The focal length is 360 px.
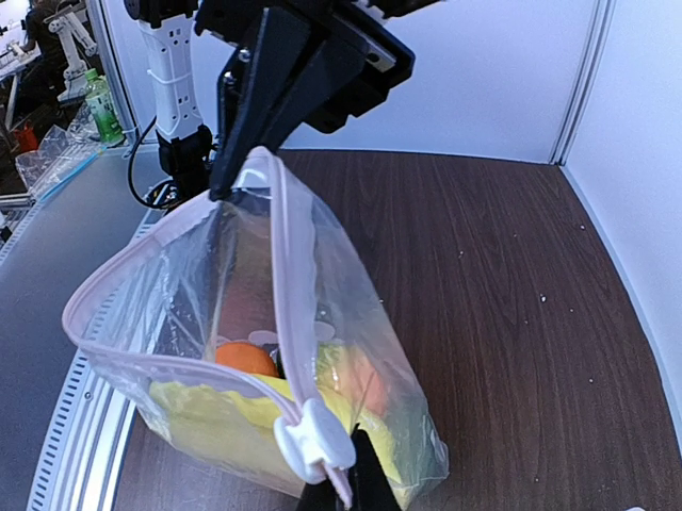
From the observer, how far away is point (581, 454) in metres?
0.312

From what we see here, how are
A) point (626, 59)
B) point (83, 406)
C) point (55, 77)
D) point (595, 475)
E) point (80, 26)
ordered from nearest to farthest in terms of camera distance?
point (595, 475) → point (83, 406) → point (626, 59) → point (80, 26) → point (55, 77)

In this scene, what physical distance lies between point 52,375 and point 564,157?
1.052 meters

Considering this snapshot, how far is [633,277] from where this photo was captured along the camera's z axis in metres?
0.485

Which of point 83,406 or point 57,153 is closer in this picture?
point 83,406

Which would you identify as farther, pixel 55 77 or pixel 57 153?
pixel 55 77

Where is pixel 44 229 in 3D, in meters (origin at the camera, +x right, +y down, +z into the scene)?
(-0.622, -0.049, 0.563)

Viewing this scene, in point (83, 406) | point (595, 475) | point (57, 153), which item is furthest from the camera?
point (57, 153)

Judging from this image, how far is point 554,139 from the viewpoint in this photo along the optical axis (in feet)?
2.326

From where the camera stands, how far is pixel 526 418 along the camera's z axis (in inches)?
13.77

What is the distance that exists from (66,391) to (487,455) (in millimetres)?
524

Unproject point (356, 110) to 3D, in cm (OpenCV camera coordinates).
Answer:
(0.5, -7.7, 18.4)

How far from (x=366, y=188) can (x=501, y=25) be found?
1.362ft

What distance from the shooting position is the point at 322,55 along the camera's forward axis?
127mm

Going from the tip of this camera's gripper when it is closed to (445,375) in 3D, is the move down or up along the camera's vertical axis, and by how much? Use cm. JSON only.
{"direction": "down", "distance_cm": 8.7}

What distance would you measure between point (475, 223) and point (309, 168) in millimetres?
318

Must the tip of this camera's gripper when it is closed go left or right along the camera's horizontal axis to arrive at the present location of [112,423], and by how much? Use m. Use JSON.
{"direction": "left", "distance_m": 0.281}

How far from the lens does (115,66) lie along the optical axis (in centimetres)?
61.3

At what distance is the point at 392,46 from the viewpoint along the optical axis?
0.493 feet

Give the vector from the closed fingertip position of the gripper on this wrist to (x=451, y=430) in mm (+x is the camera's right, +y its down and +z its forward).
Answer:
(112, 137, 256)

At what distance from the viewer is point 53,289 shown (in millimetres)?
465

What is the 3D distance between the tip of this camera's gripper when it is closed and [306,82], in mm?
126

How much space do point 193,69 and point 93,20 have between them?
0.269 metres

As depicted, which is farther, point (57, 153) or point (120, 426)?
point (57, 153)

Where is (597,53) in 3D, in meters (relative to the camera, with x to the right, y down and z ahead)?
(0.506, -0.403, 0.529)

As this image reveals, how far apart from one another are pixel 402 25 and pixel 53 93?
11.937 ft

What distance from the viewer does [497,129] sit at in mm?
706
